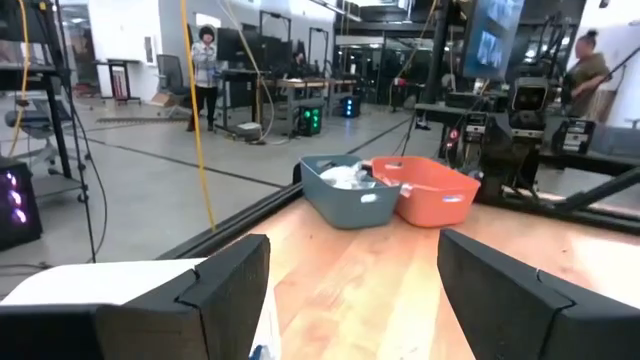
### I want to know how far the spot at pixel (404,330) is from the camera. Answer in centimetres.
34.6cm.

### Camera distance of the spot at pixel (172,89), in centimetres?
490.6cm.

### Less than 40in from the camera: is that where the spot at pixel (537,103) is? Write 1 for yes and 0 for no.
1

